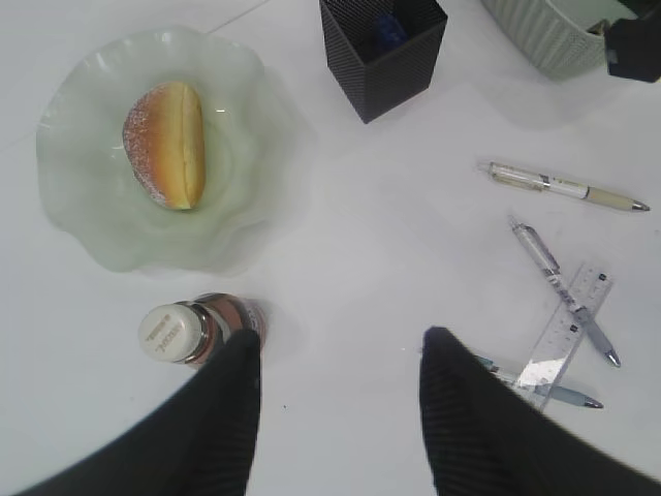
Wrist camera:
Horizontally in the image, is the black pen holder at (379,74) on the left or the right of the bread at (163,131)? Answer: Right.
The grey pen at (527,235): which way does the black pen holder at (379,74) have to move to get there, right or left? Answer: Right.
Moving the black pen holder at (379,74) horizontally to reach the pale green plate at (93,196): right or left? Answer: Left.
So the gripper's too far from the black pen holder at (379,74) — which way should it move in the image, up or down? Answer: Up.
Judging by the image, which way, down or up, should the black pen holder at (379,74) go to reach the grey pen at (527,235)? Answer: Down.
